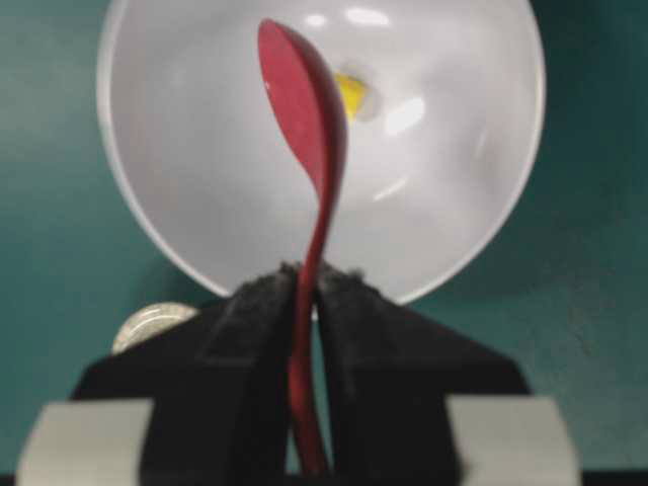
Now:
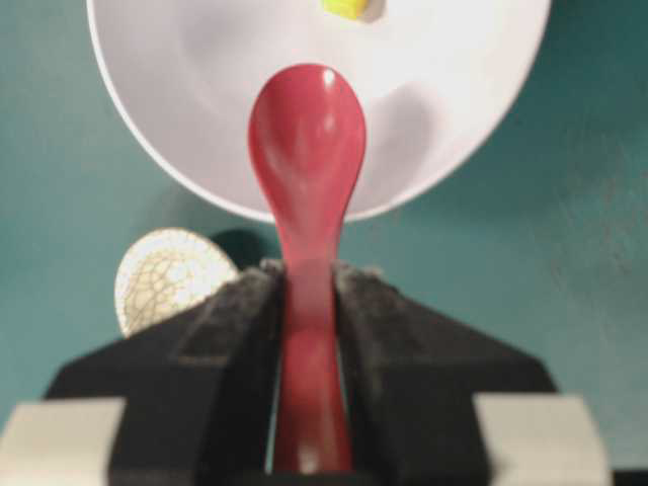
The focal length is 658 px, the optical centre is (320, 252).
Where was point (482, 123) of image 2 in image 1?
[474, 235]
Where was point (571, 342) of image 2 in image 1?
hidden
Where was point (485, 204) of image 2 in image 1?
[463, 286]
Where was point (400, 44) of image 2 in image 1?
[391, 142]
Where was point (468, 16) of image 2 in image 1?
[456, 126]
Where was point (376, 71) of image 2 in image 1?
[368, 165]
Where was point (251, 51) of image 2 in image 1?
[251, 140]
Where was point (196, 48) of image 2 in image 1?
[200, 137]
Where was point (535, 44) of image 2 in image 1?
[524, 173]
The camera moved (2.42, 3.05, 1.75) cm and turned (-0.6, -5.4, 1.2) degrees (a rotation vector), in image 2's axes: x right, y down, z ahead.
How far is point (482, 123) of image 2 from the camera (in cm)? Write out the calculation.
Match in image 1: (474, 235)
Lens distortion: small
Corrected for the turn = (474, 235) rotated by (0.6, 5.4, -1.2) degrees = (541, 224)
Disparity in y = 224 - 123 = 101 px
Pixels from centre = 224 - 252 = -28 px
Depth = (focal length · move down - pixels from centre · move ahead) / disparity = (658 · 3.05 - (-28) · 1.75) / 101 = (2006.9 - (-49)) / 101 = 2055.9 / 101 = 20.4 cm
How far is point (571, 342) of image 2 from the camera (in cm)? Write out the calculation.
Match in image 1: hidden, so can't triangulate
Depth ≈ 27.2 cm
